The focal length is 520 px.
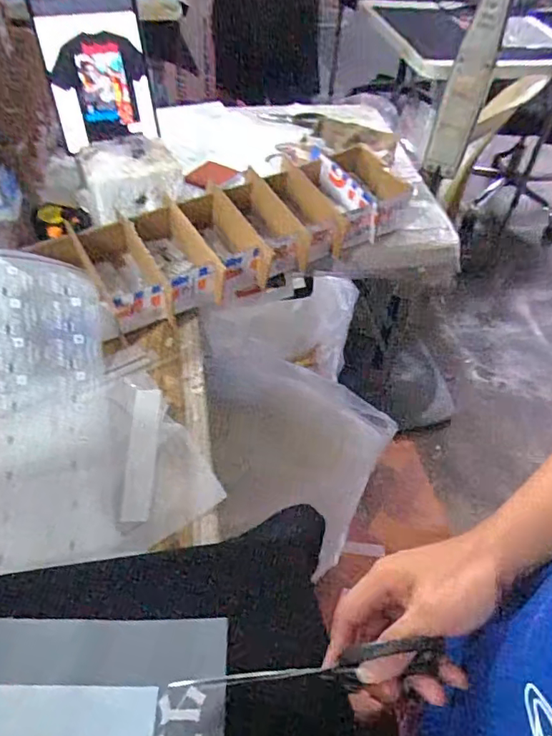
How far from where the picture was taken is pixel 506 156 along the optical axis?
2442mm

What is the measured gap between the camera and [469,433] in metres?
1.69

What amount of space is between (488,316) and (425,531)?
1039mm

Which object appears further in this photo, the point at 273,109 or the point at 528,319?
the point at 528,319

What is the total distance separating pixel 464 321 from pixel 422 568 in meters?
1.83

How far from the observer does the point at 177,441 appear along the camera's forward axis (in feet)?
2.19

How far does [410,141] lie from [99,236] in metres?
1.56

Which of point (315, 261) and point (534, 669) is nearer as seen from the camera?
point (534, 669)

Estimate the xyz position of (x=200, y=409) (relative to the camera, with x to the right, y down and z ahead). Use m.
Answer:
(-0.102, 0.056, 0.706)

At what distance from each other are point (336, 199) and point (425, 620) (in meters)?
0.78

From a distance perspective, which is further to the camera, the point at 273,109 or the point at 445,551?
the point at 273,109

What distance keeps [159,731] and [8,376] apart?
1.588 feet

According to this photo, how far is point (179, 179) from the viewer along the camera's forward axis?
0.88 m

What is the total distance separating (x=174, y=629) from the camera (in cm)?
39.4

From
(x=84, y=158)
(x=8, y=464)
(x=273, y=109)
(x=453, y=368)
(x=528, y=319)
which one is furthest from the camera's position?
(x=528, y=319)

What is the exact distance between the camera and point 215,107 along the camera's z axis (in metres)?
1.31

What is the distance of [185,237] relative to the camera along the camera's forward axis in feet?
2.73

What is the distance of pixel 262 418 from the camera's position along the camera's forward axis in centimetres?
120.2

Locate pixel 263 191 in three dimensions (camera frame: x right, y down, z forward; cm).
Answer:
(-2.2, -30.6, 90.4)

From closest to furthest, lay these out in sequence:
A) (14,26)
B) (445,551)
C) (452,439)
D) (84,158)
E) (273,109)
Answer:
1. (445,551)
2. (84,158)
3. (14,26)
4. (273,109)
5. (452,439)

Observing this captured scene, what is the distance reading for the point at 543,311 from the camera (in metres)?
2.16

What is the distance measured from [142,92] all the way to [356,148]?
402 millimetres

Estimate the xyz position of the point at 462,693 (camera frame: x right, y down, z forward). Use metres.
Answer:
(0.126, 0.220, 0.353)
